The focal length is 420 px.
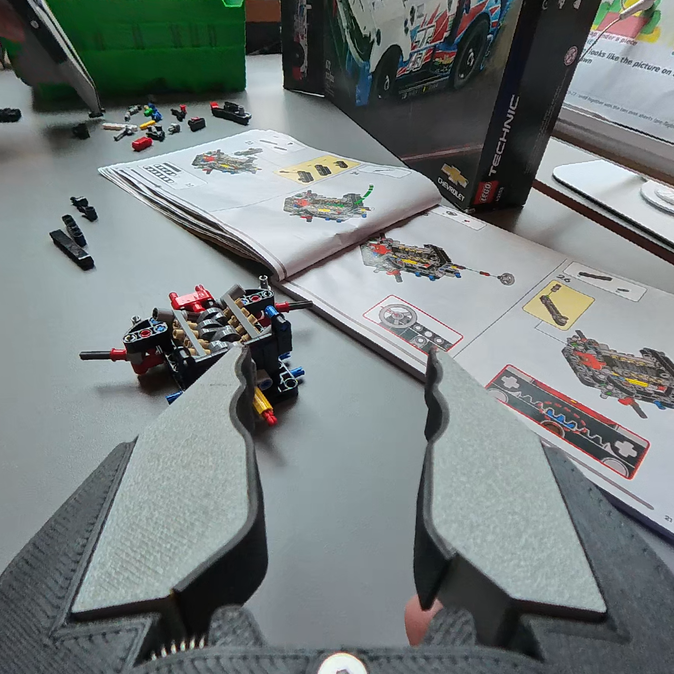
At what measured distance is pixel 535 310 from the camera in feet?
0.960

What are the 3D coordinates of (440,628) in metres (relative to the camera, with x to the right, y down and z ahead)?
(0.014, 0.040, 0.053)

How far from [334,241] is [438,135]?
179mm

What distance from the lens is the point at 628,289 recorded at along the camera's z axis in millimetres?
315

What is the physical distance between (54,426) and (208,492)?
17.9cm

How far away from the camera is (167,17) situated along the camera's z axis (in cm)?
58.7

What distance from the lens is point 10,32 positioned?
1.505 ft

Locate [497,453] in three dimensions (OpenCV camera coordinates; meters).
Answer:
(0.034, 0.025, 0.086)

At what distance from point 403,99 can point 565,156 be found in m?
0.213

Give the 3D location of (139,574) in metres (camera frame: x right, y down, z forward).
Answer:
(-0.031, 0.037, 0.061)

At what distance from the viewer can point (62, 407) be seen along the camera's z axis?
8.63 inches

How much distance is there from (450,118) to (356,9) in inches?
8.97

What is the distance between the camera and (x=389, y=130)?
514 mm

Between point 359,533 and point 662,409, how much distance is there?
185 millimetres

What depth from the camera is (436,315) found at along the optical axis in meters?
0.283

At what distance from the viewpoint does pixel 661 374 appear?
0.249 m

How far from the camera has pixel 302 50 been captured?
0.649 m

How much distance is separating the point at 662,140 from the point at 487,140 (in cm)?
12.5
